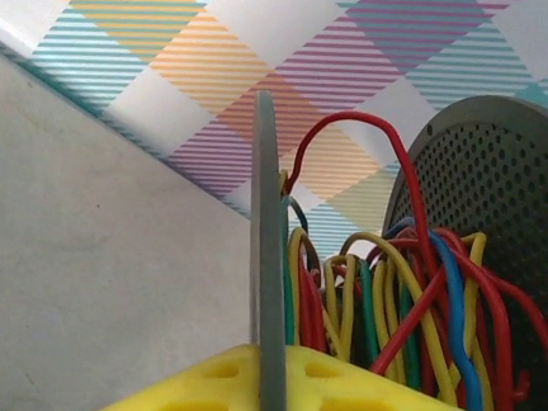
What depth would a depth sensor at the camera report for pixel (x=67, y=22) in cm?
45.0
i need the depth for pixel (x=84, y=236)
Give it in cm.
44.2
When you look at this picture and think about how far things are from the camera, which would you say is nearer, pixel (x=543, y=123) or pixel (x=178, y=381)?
pixel (x=178, y=381)
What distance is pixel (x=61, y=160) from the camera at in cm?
45.8
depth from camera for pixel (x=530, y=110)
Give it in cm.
13.0
